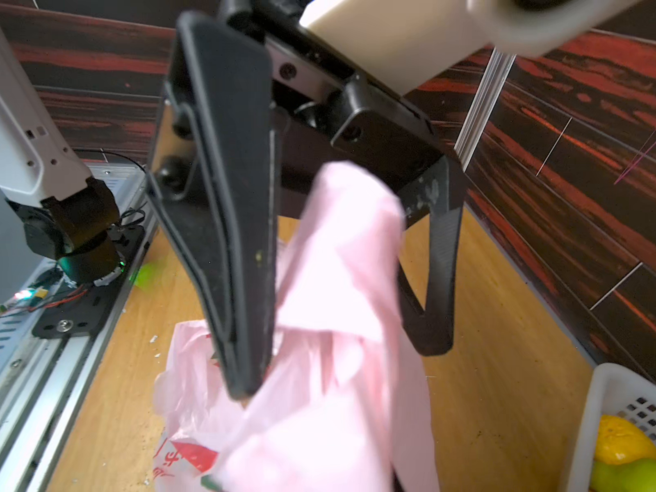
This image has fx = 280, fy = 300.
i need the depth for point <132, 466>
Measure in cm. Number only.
29.9
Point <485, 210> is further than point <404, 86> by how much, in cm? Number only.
56.7
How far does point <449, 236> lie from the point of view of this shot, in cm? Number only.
10.8
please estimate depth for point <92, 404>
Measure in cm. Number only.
33.6
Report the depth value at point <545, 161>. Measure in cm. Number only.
50.8
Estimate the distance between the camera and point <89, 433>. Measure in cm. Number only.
31.7
